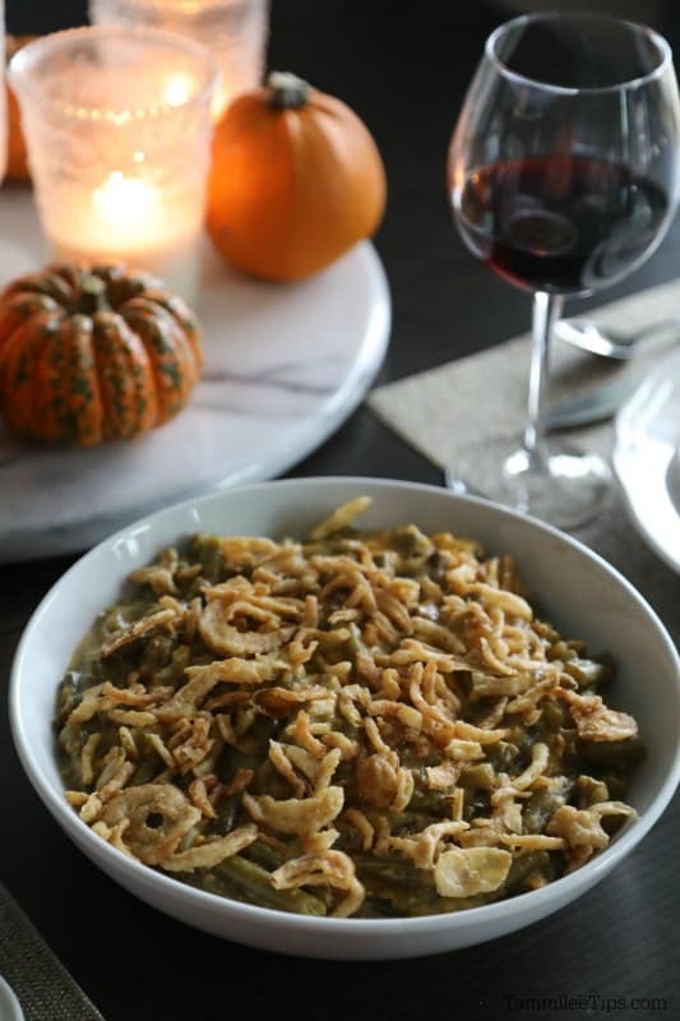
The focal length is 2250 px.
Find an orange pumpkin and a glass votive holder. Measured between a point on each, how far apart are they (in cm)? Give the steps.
Orange pumpkin: at (291, 180), depth: about 104.2 cm
Glass votive holder: at (119, 147), depth: about 102.2 cm
Offset in the image plane: about 7.9 cm
Depth offset = 104.2 - 102.2 = 2.0 cm
Total distance = sqrt(offset in the image plane^2 + depth offset^2) = sqrt(7.9^2 + 2.0^2) = 8.1 cm
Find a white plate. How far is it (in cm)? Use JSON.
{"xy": [652, 457], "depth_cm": 93.8}
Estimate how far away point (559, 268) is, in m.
0.903
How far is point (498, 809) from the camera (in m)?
0.765
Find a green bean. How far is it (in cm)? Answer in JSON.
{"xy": [264, 888], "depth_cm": 73.8}
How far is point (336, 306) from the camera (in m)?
1.072
